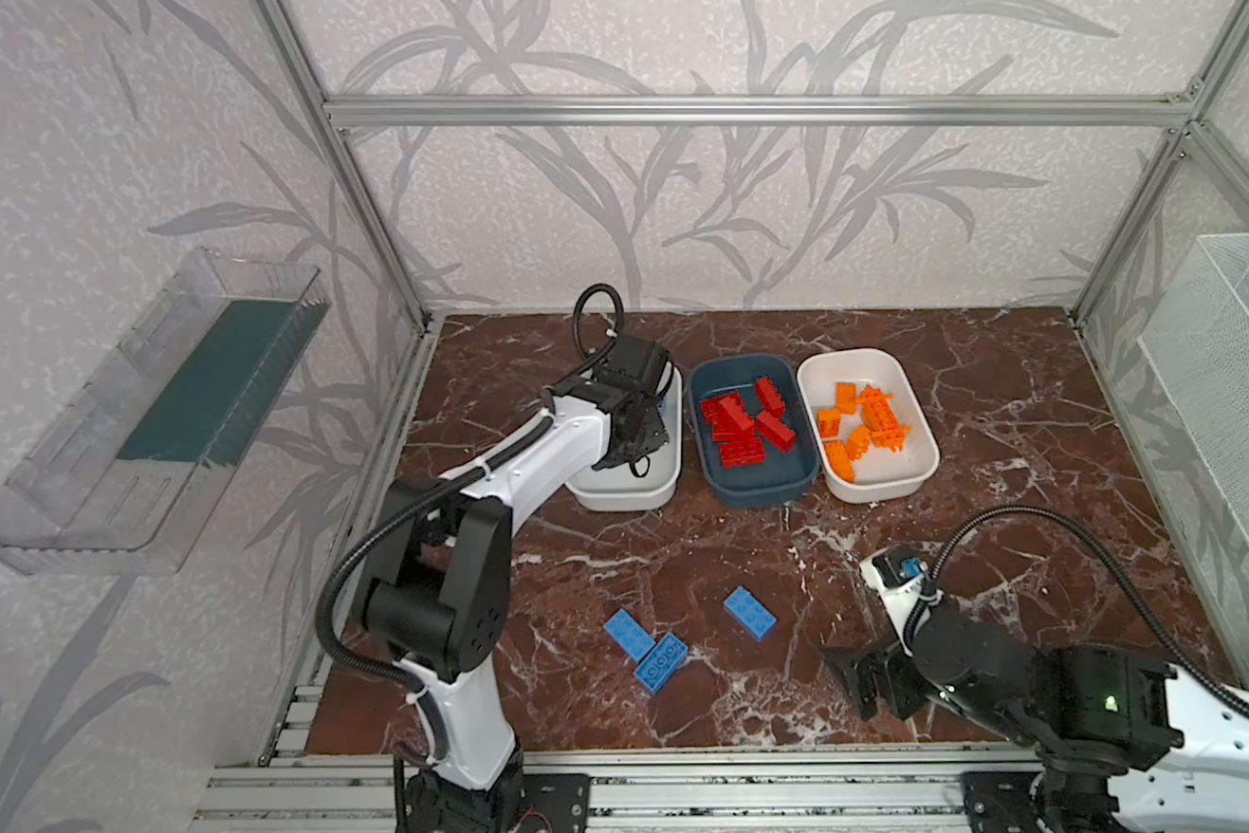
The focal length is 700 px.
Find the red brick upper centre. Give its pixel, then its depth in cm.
(770, 397), 107.1 cm
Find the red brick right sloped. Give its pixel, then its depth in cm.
(724, 430), 105.0 cm
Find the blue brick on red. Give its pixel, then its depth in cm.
(743, 604), 88.5 cm
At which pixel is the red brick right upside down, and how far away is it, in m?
(737, 453), 1.020 m
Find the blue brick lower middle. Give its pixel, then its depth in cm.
(636, 643), 85.4 cm
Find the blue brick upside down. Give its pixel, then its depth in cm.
(657, 667), 82.8 cm
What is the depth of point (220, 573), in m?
0.799
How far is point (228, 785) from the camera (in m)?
0.781
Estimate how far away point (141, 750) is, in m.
0.682
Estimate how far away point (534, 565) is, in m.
0.934
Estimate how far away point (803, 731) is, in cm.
80.7
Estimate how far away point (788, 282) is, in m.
1.227
